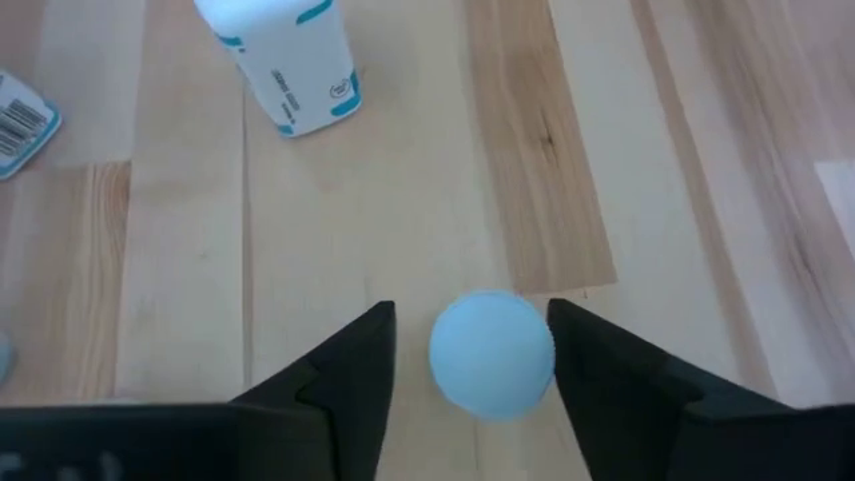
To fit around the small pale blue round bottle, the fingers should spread 2.6cm.
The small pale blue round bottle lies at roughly 8.7cm from the camera.
